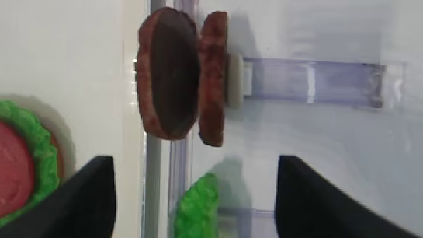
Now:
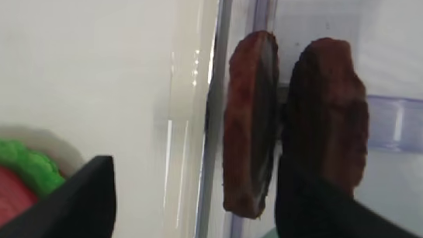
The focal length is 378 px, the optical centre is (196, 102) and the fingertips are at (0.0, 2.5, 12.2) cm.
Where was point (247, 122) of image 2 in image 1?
[146, 65]
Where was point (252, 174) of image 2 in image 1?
[156, 102]
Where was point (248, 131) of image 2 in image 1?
[148, 71]
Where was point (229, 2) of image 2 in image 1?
out of view
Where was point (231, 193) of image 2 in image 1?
[144, 116]
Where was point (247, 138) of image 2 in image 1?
[148, 76]
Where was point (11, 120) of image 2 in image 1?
[8, 90]
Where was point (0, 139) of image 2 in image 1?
out of view
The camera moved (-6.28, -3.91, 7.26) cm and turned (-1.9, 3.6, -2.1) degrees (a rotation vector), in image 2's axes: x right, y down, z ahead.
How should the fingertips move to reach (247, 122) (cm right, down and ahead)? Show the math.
Match in image 1: (146, 65)
Lens distortion: small
Without the rotation = (146, 65) rotated by (1.9, -3.6, 2.1) degrees = (123, 50)
Disparity in x = 123 - 247 = -124 px
Pixels from centre = 123 - 196 = -73 px
Depth = (focal length * move right - pixels from centre * move ahead) / disparity = (378 * (-6.28) - (-73) * 7.26) / (-124) = (-2373.84 - (-529.98)) / (-124) = -1843.86 / (-124) = 14.9 cm
Right of the camera = (x - centre x) * depth / focal length = (247 - 196) * 14.9 / 378 = 2.0 cm
Down from the camera = (y - centre y) * depth / focal length = (122 - 102) * 14.9 / 378 = 0.8 cm
Offset = (right, down, depth) - fingertips = (2.0, 0.8, 14.9) - (0.0, 2.5, 12.2) = (2.0, -1.7, 2.7) cm
Between the fingers? no
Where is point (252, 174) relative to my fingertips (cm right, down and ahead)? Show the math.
Match in image 1: (156, 102)
Lens distortion: small
Without the rotation = (156, 102) rotated by (1.9, -3.6, 2.1) degrees = (132, 87)
Disparity in x = 132 - 252 = -120 px
Pixels from centre = 132 - 196 = -64 px
Depth = (focal length * move right - pixels from centre * move ahead) / disparity = (378 * (-6.28) - (-64) * 7.26) / (-120) = (-2373.84 - (-464.64)) / (-120) = -1909.2 / (-120) = 15.9 cm
Right of the camera = (x - centre x) * depth / focal length = (252 - 196) * 15.9 / 378 = 2.4 cm
Down from the camera = (y - centre y) * depth / focal length = (174 - 102) * 15.9 / 378 = 3.0 cm
Offset = (right, down, depth) - fingertips = (2.4, 3.0, 15.9) - (0.0, 2.5, 12.2) = (2.4, 0.5, 3.7) cm
Between the fingers? no
